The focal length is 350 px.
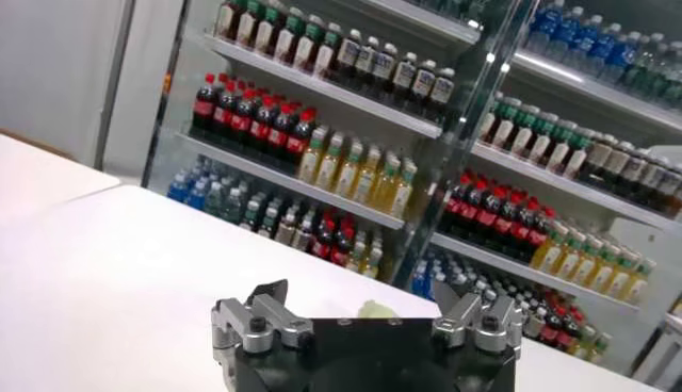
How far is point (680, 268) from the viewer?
1266 millimetres

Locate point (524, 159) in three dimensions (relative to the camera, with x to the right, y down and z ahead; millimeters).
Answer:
(677, -156, 1289)

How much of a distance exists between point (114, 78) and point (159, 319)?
191.5 centimetres

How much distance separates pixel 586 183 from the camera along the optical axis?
1300 millimetres

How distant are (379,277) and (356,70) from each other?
2.530ft

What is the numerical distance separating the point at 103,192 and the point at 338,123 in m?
1.106

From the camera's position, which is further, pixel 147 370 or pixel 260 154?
pixel 260 154

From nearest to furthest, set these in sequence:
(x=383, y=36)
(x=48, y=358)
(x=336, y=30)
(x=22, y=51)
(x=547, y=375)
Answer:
(x=48, y=358), (x=547, y=375), (x=336, y=30), (x=383, y=36), (x=22, y=51)

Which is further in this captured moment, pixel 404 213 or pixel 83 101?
pixel 83 101

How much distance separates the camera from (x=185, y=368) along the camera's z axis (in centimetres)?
30.3

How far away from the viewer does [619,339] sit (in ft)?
4.638

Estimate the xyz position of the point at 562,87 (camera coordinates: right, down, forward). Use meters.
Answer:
(0.833, -0.429, 1.314)

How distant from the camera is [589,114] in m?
1.454

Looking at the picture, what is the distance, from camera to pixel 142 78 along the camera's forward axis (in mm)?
1817

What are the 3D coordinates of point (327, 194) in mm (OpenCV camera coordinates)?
(-49, -26, 1273)

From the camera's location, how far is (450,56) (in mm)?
1422

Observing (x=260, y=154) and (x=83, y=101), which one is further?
(x=83, y=101)

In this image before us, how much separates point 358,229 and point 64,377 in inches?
50.18

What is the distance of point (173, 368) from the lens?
0.298 m

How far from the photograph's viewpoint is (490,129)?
4.179 feet

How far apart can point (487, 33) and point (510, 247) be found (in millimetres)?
773

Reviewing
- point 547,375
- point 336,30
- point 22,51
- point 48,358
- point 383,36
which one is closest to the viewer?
point 48,358

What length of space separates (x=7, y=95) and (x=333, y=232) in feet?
6.298
